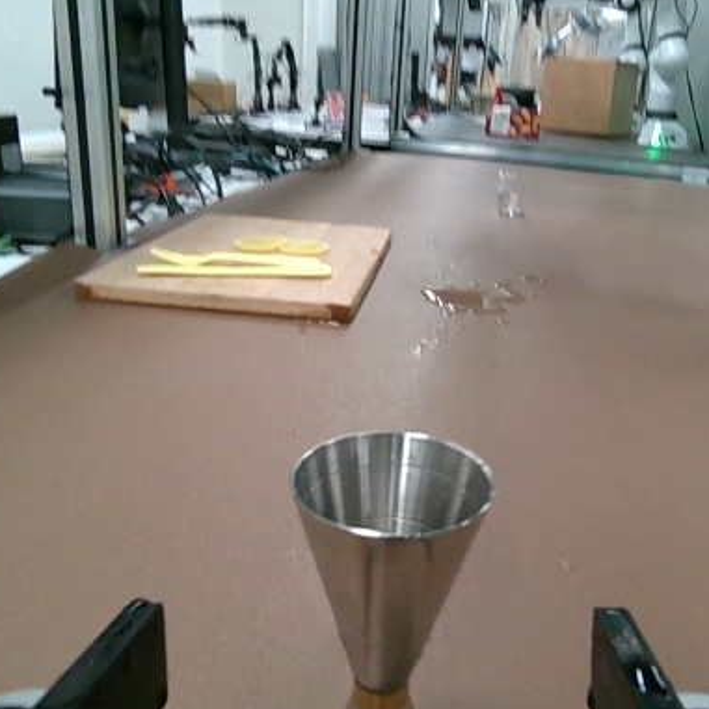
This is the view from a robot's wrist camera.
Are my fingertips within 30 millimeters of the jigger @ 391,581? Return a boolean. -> true
